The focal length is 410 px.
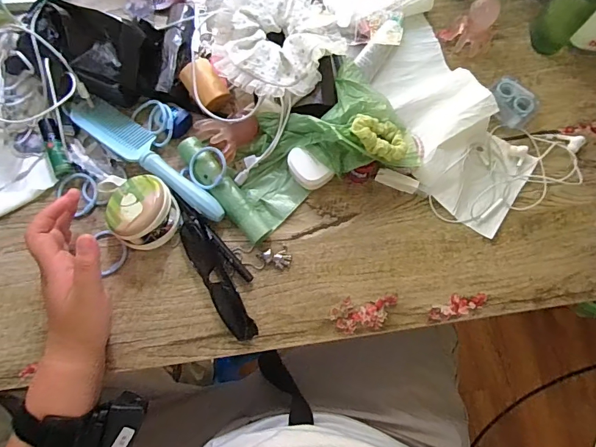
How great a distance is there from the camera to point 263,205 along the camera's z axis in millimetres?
463

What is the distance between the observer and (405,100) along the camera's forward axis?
19.28 inches

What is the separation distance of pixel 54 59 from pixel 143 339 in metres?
0.317

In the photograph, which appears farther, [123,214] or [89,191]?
[89,191]

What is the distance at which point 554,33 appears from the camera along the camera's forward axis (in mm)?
496

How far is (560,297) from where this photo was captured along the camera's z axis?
0.443 meters

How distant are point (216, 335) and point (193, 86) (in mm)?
271

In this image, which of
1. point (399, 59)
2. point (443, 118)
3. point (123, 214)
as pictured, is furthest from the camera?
point (399, 59)

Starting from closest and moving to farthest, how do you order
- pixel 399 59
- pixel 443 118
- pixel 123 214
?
pixel 123 214 < pixel 443 118 < pixel 399 59

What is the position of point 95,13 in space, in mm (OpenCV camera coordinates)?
(-218, -226, 441)

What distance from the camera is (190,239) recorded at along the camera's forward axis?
438 mm

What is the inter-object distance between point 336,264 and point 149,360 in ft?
0.721

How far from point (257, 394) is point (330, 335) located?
0.234 metres

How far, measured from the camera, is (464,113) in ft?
1.473

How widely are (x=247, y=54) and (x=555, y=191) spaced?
0.387 meters

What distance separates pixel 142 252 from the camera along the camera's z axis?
0.454 m

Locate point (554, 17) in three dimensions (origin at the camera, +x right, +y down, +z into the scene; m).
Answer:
(0.307, -0.245, 0.483)

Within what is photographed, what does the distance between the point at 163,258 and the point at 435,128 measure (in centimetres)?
33.9

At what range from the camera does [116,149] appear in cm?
45.9

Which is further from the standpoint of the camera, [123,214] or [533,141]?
[533,141]

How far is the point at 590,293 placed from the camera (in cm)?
44.6

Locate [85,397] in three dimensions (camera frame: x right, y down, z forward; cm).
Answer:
(-19.7, 16.1, 38.1)
